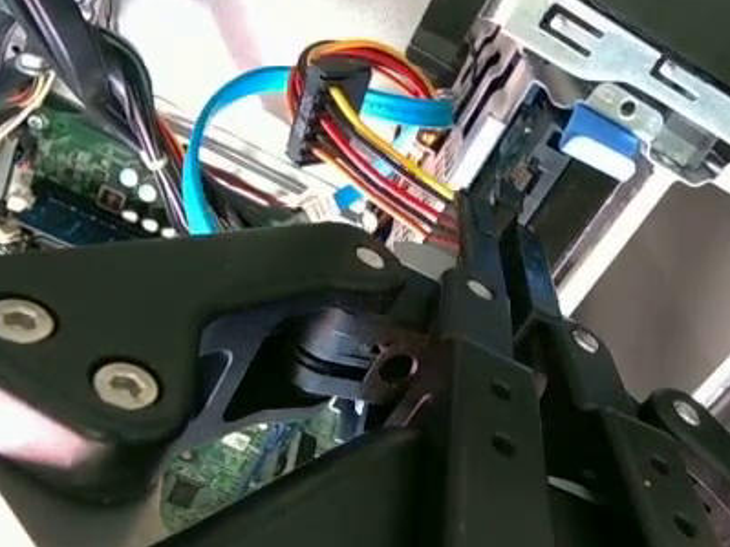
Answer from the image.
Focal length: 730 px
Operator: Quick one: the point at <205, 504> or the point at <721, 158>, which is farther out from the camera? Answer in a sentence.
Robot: For the point at <721, 158> versus the point at <205, 504>, the deeper object is the point at <205, 504>.
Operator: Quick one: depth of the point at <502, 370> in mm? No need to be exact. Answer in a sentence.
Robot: From where the picture was taken, the point at <502, 370> is about 95 millimetres away.
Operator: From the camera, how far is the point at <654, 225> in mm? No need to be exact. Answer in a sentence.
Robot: The distance between the lens and the point at <654, 225> is 283 millimetres.
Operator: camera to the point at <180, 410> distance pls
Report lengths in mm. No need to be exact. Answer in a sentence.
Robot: From the lens, the point at <180, 410> is about 73 millimetres away.
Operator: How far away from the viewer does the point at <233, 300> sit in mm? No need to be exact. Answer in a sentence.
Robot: In this image, the depth of the point at <233, 300> is roughly 89 millimetres.
